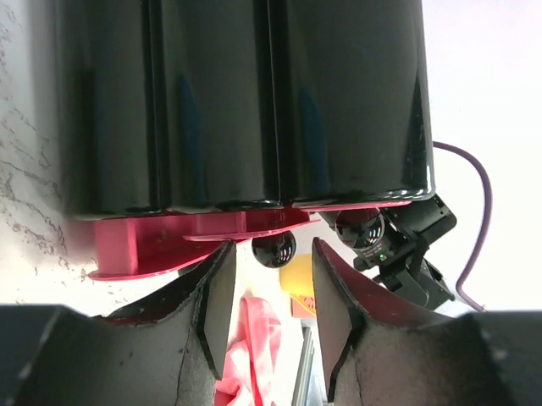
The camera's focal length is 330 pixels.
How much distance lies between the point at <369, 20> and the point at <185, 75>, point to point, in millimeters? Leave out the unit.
74
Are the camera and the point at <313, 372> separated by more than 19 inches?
Yes
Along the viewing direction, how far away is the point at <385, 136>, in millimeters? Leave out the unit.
128
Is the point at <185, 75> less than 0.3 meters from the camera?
Yes
